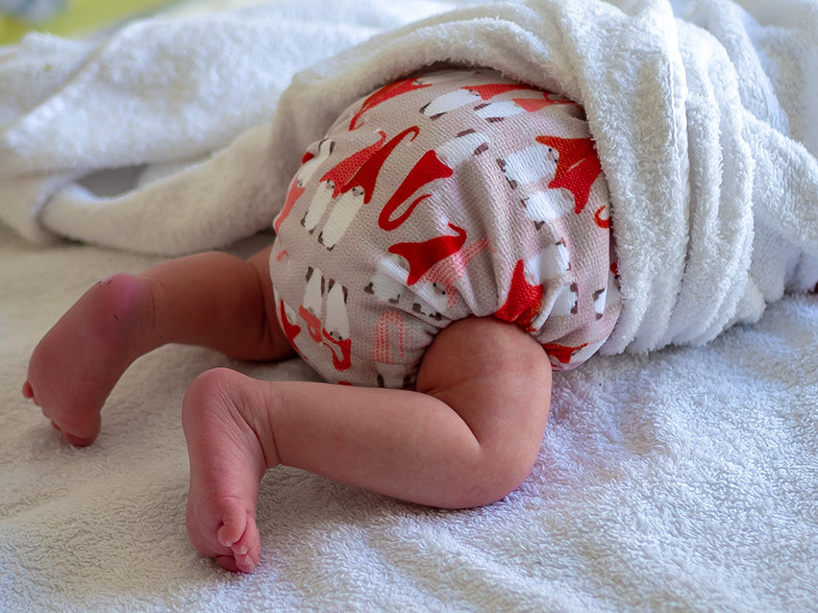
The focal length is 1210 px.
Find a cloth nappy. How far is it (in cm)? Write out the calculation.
Pixel: (443, 228)
Edges: (273, 282), (602, 176)
Span in pixels = sqrt((602 - 273)**2 + (282 - 176)**2) = 346 px
Real span ~ 14.5 cm
Distance = focal length * real span / span in pixels = 1210 * 14.5 / 346 = 50.7 cm
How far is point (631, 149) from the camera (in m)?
0.510
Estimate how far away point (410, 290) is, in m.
0.496
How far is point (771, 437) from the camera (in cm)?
52.3
